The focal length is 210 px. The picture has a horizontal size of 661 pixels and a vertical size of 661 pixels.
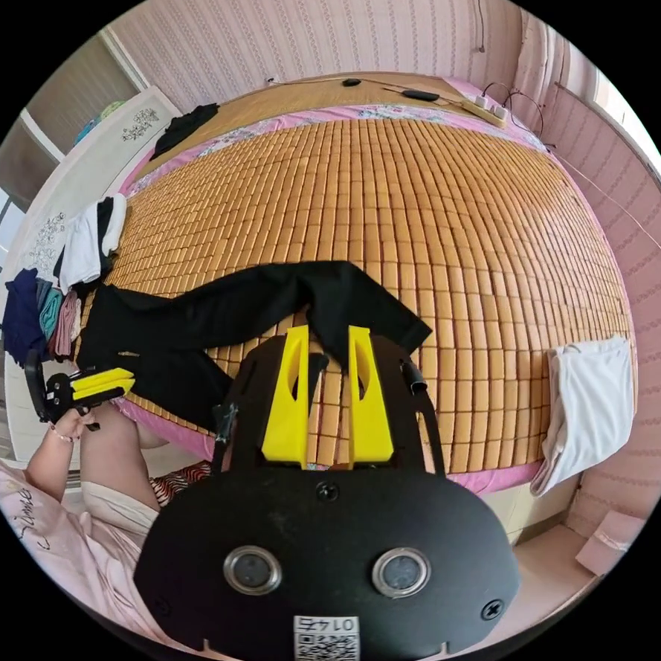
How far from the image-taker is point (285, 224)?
12.70 inches

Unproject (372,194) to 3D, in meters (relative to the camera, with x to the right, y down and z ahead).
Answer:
(0.074, -0.236, 0.313)

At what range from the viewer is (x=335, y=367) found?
0.813 feet

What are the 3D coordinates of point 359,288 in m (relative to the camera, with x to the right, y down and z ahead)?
(0.038, -0.054, 0.265)

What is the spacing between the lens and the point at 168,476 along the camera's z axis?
32.4 centimetres

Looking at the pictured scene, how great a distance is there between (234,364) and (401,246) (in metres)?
0.29

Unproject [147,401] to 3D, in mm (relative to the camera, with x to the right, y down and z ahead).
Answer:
(-340, 133, 285)

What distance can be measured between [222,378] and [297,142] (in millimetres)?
589

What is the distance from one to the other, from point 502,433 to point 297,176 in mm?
554

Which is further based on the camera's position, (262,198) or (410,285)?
(262,198)

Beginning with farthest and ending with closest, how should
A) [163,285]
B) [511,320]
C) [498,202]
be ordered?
1. [163,285]
2. [498,202]
3. [511,320]

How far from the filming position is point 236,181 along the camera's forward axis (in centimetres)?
40.0

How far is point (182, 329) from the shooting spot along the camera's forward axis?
0.30 metres

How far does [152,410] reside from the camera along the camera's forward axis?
0.914 ft

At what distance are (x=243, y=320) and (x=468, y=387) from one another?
1.017ft

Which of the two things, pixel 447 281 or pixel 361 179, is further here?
pixel 361 179

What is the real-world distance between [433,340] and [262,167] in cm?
52.0

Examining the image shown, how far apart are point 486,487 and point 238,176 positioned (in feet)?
2.52

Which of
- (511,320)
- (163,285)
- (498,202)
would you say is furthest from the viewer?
(163,285)

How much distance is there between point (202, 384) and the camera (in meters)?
0.27

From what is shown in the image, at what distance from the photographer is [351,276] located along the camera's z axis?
271 millimetres

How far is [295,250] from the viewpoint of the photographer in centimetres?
30.1

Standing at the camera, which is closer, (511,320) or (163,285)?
(511,320)
